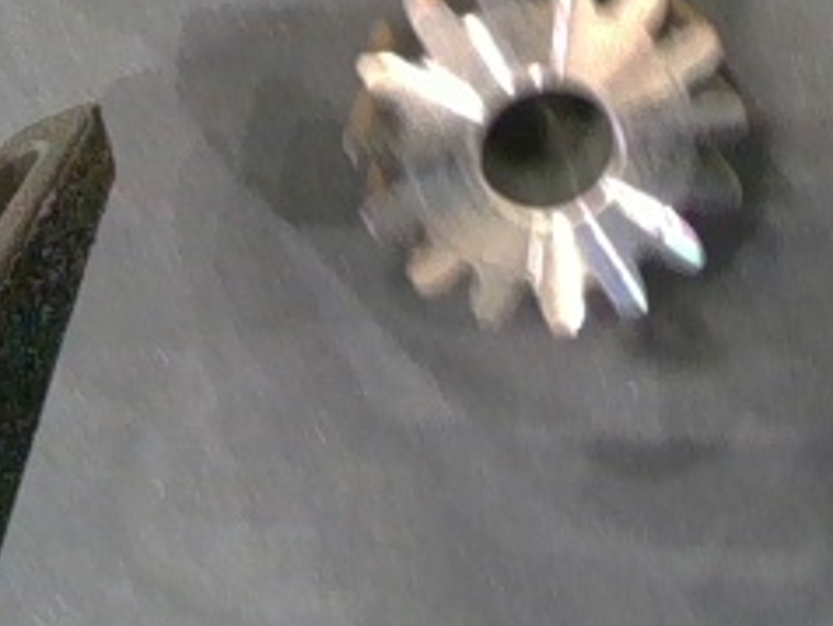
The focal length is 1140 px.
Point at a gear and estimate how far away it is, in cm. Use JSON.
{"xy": [537, 131], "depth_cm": 13.4}
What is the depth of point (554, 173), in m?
0.13
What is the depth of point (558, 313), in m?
0.13
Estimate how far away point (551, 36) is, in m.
0.12
